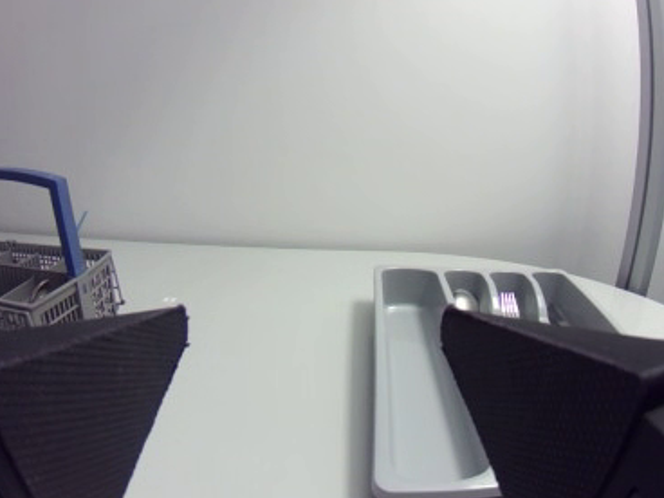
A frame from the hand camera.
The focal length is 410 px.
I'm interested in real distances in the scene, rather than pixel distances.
How far are point (138, 172) and point (69, 73) from each other? Answer: roughly 11.4 in
How much farther away does point (26, 161) sit than point (432, 486)? Answer: roughly 21.1 in
Find which of point (210, 323) and point (31, 96) lies farther from the camera. Answer: point (31, 96)
Guess how far point (138, 172) is from the lens. Answer: roughly 30.8 in
